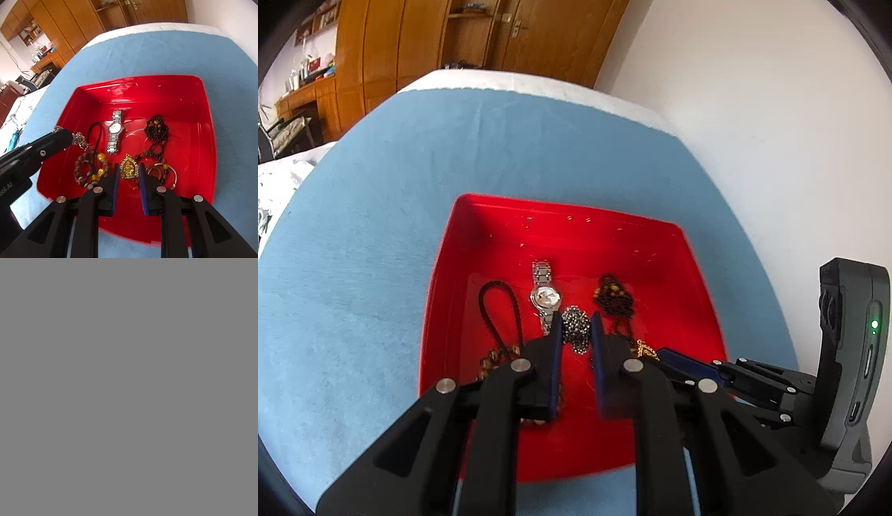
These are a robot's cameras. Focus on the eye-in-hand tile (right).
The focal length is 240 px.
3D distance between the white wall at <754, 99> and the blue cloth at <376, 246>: 920 millimeters
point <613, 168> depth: 438 millimeters
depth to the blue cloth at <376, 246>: 210 millimeters
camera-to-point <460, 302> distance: 208 millimeters
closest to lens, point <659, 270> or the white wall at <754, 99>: Point <659, 270>
